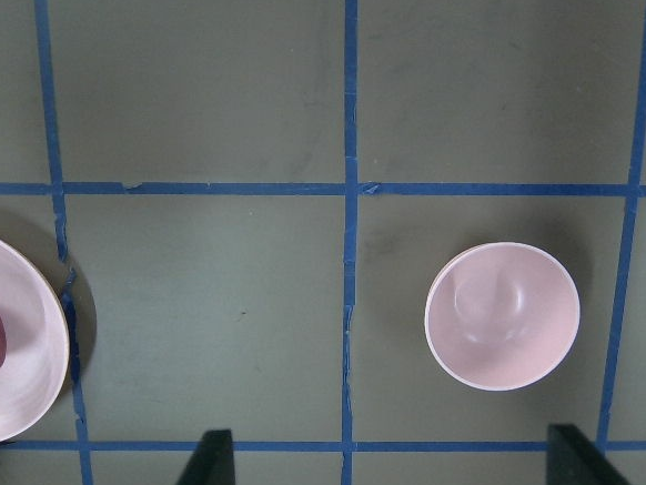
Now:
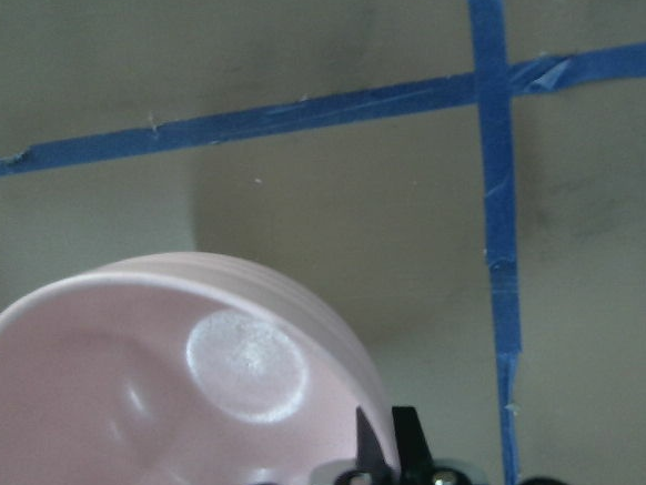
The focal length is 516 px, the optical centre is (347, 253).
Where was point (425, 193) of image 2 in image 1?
[321, 228]
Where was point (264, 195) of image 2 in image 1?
[251, 220]
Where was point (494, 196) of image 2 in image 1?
[348, 233]
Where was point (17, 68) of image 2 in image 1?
[148, 148]
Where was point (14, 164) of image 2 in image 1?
[130, 189]
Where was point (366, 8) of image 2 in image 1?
[307, 153]
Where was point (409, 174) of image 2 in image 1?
[315, 219]
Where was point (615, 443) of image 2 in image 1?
[393, 354]
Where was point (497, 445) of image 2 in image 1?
[342, 354]
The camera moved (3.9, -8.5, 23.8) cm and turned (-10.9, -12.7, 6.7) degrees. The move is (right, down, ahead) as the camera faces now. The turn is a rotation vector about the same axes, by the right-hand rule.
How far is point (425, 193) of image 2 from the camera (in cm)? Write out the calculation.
In image 1: (321, 228)
Lens distortion: small
Corrected for the turn = (321, 228) rotated by (10.9, 12.7, -6.7) degrees = (428, 123)
Disparity in y = 123 - 193 = -70 px
Pixels from centre = 123 - 253 = -130 px
Depth = (focal length · move down - pixels from centre · move ahead) / disparity = (516 · (-8.5) - (-130) · 23.8) / (-70) = (-4386 - (-3094)) / (-70) = -1292 / (-70) = 18.5 cm
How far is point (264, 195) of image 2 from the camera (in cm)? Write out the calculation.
In image 1: (251, 220)
Lens distortion: small
Corrected for the turn = (251, 220) rotated by (10.9, 12.7, -6.7) degrees = (356, 125)
Disparity in x = 356 - 264 = 92 px
Pixels from centre = 356 - 347 = 9 px
Depth = (focal length · move right - pixels from centre · move ahead) / disparity = (516 · 3.9 - 9 · 23.8) / 92 = (2012.4 - 214.2) / 92 = 1798.2 / 92 = 19.5 cm
